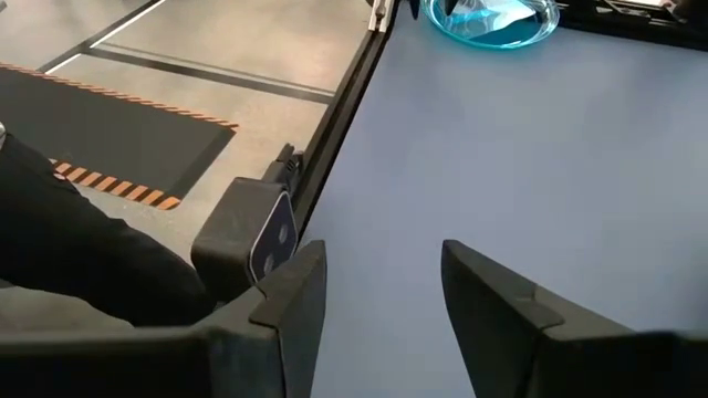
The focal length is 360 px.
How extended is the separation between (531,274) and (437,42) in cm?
27.9

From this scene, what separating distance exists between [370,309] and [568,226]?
0.460 ft

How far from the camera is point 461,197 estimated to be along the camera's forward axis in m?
0.241

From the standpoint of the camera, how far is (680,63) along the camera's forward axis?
14.93 inches

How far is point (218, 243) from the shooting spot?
143 millimetres

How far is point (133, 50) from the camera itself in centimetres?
109.0

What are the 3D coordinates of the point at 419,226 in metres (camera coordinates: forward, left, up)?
(0.224, -0.040, -0.016)

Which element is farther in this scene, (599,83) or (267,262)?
(599,83)

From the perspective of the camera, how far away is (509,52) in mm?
377

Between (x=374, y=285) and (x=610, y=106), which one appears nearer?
(x=374, y=285)

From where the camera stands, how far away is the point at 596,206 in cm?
24.1

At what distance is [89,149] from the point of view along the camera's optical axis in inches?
32.07

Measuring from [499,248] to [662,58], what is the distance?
35.1cm

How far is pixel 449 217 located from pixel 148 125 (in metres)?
0.888

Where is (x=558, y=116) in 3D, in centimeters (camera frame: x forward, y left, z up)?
(30.6, -17.4, 7.2)

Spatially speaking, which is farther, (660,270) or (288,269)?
(660,270)

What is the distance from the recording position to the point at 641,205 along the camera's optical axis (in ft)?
0.799
